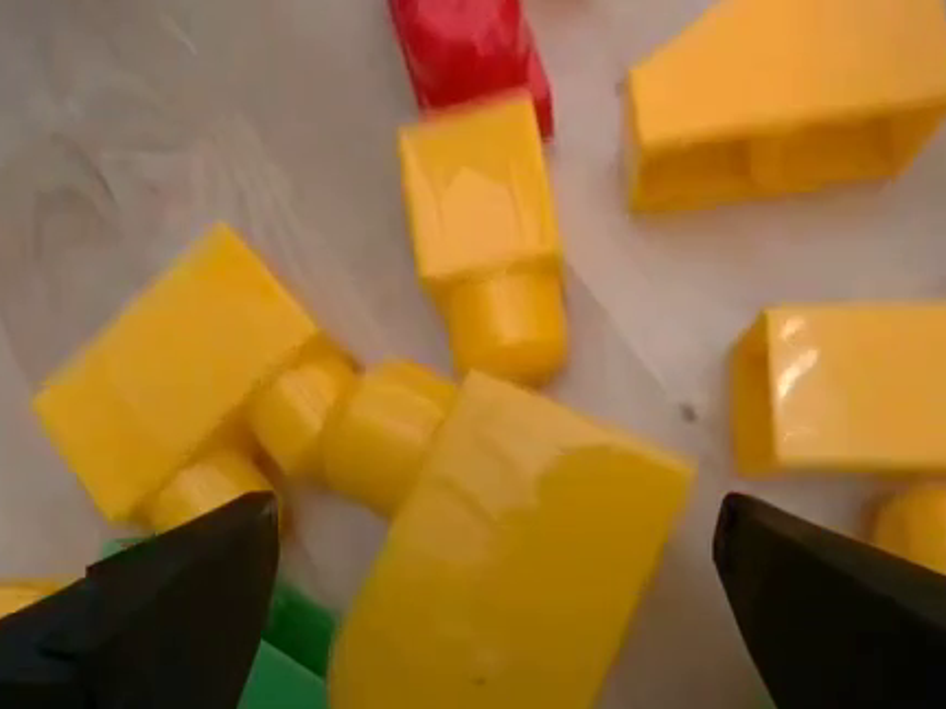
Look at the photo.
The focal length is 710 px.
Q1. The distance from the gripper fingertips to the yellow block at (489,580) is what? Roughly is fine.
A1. roughly 1 cm

